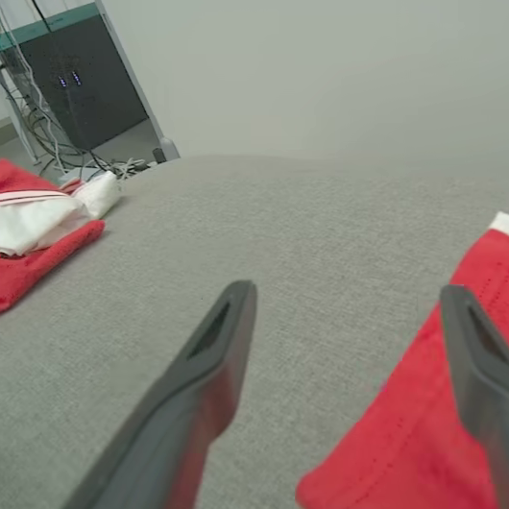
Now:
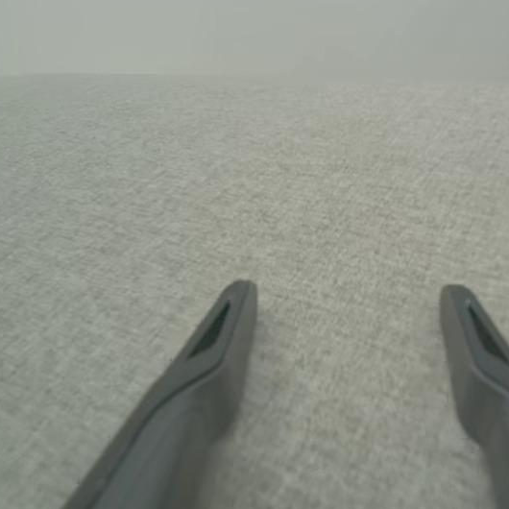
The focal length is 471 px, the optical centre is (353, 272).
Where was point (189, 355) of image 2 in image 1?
on the gripper
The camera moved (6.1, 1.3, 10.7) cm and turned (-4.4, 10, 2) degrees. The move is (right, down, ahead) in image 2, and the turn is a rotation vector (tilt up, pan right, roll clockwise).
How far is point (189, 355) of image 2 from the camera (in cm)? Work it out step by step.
Same point in image 1: it moves with the camera, so can't triangulate
Estimated depth ≈ 8.5 cm
